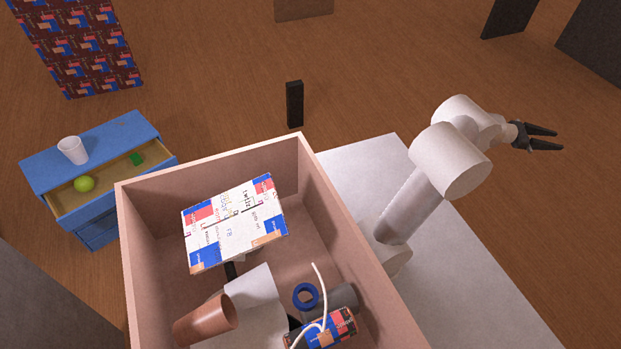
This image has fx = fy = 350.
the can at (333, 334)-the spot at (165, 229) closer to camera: can at (333, 334)
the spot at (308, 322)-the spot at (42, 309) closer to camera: spot at (308, 322)
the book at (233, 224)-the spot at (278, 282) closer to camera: book at (233, 224)
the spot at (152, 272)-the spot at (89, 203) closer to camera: spot at (152, 272)
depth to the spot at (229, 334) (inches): 26.8
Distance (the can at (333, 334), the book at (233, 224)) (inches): 10.9
